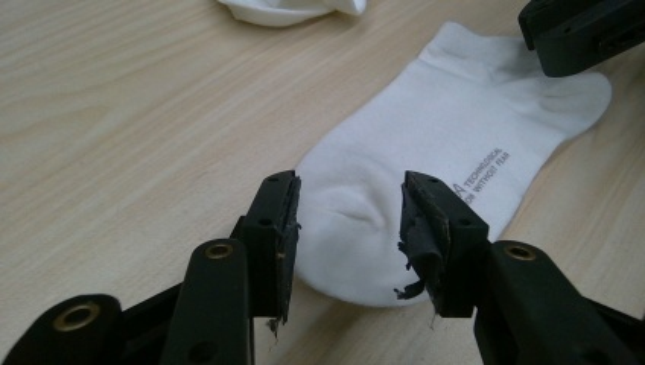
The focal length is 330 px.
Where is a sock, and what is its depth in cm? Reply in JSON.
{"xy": [466, 123], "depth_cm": 16.4}
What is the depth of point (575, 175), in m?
0.154
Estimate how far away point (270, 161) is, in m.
0.144
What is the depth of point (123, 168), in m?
0.136
